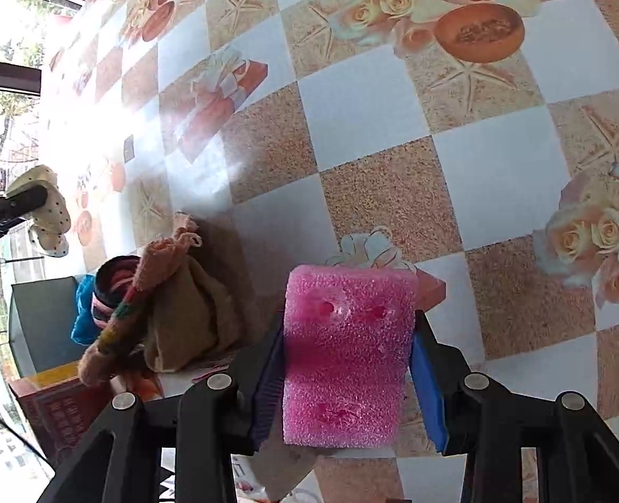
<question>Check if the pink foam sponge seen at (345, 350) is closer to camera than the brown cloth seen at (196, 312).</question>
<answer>yes</answer>
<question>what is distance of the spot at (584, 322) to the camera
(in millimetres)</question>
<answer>roughly 124 millimetres</answer>
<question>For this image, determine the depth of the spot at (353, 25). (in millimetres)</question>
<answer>roughly 163 millimetres</answer>
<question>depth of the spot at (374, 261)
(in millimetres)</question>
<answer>roughly 174 millimetres</answer>
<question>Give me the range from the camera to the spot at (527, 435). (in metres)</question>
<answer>roughly 0.058 metres</answer>
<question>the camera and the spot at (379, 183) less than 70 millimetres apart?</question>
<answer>no</answer>
